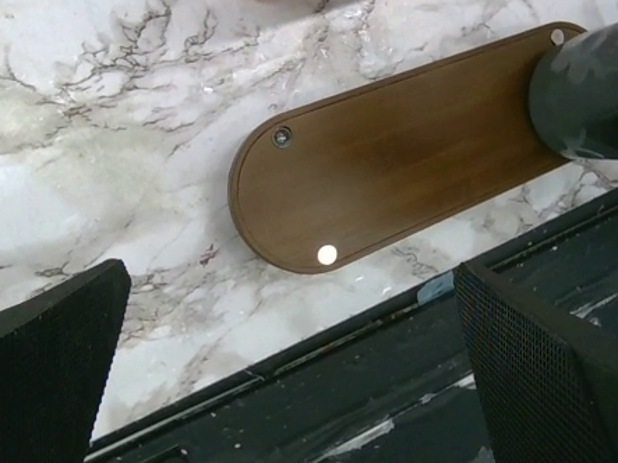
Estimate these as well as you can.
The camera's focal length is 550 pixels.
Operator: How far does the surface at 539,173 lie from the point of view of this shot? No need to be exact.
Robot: 388 millimeters
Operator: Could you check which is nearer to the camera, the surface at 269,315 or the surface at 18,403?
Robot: The surface at 18,403
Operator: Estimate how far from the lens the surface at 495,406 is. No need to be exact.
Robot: 122 millimeters
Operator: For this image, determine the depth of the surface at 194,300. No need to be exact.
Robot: 340 millimeters
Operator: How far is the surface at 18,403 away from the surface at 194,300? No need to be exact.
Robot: 242 millimeters
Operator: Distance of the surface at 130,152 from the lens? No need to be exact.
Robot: 320 millimeters
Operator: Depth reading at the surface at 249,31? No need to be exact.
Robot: 337 millimeters
